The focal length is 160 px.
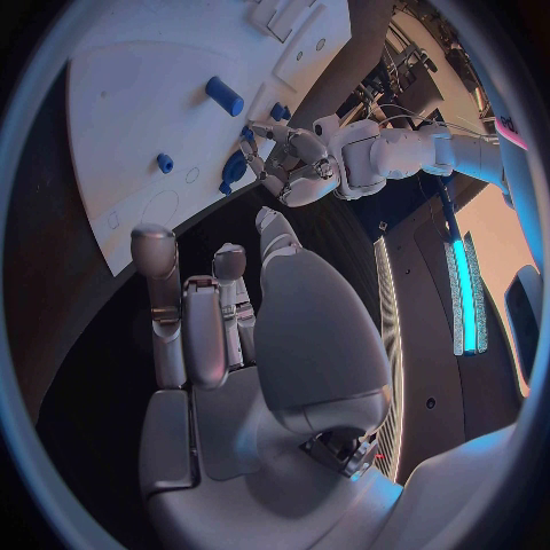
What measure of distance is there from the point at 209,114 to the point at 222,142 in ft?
0.21

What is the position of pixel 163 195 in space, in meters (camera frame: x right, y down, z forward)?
(-0.138, -0.081, 0.160)

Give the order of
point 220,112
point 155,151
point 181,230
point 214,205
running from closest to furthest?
point 155,151 → point 220,112 → point 181,230 → point 214,205

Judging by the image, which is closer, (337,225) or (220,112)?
(220,112)

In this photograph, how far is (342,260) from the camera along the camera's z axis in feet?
5.15

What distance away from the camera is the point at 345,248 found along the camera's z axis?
1.75 meters

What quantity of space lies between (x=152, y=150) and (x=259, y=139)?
0.23 meters

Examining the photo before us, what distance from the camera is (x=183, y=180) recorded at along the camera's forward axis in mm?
176

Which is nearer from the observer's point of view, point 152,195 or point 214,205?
point 152,195

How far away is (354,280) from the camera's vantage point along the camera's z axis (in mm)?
1648

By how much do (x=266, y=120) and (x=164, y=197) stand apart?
0.648 feet

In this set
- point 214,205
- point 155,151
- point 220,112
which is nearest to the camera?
point 155,151

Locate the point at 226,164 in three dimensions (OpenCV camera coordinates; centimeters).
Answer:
(-7.8, -15.4, 23.8)

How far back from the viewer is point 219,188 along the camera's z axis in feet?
0.92

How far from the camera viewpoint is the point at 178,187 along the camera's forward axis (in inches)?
6.90

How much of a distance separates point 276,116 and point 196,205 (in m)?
0.19

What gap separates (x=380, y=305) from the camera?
197.5 centimetres

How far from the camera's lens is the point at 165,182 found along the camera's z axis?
14.8cm

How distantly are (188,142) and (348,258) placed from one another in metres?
1.89

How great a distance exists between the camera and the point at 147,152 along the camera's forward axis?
0.311 ft

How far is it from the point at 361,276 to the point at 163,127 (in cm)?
217.9

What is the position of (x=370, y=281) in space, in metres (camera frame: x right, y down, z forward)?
(1.518, 0.089, 2.061)

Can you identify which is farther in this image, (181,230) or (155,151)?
(181,230)
